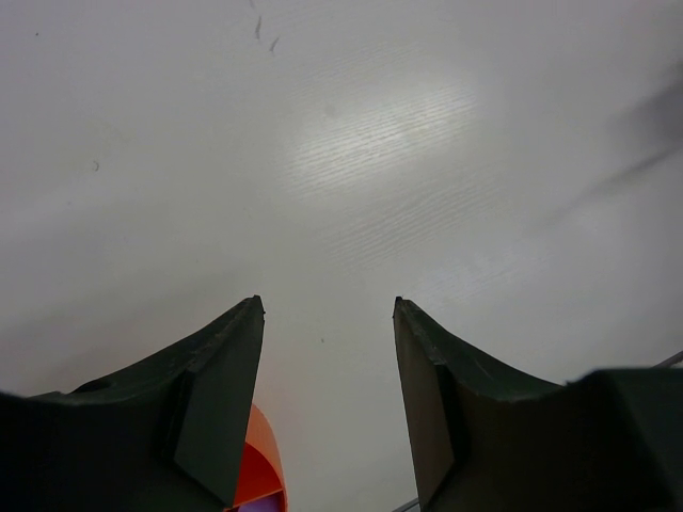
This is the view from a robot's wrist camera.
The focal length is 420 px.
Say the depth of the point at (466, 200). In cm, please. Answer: 40.7 centimeters
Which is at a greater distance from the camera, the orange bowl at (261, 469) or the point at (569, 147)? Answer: The point at (569, 147)
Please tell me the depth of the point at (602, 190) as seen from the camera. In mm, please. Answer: 447 millimeters
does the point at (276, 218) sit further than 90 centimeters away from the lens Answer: No
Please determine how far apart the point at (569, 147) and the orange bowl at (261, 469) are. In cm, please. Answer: 41.9 centimeters
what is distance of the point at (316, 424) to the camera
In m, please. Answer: 0.402 meters
